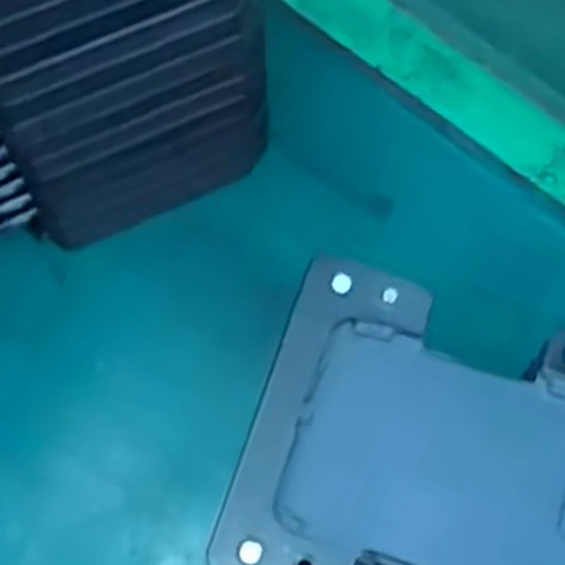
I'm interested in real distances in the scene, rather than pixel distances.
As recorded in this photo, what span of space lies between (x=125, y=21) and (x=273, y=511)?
0.162 metres

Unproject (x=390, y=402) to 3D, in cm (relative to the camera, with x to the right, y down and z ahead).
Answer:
(3.6, 4.0, 31.2)

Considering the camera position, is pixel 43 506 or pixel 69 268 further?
pixel 69 268

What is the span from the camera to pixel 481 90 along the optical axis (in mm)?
452

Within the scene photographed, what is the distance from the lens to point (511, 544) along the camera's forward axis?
29.4 cm

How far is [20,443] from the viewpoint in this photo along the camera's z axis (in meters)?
0.398

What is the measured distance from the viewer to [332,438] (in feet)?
1.004

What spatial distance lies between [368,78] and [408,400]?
196 mm

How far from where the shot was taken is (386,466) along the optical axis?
30.3 cm

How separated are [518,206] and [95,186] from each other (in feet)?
0.609

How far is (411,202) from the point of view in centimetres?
43.6

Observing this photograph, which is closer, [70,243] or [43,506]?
[43,506]

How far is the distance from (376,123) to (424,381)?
0.557 ft

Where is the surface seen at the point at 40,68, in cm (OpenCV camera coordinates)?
(-7.6, -6.7, 31.3)

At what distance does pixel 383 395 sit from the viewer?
1.027ft

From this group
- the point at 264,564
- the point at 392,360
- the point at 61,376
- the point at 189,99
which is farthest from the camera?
the point at 61,376

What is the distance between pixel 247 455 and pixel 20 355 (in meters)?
0.152

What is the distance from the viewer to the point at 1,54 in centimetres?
30.2

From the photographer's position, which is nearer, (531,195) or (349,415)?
(349,415)

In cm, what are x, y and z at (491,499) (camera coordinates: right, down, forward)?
(6.7, 7.0, 30.0)

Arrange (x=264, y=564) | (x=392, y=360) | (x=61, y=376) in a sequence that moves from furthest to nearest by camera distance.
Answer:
(x=61, y=376) > (x=392, y=360) > (x=264, y=564)

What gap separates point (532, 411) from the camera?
0.310 m
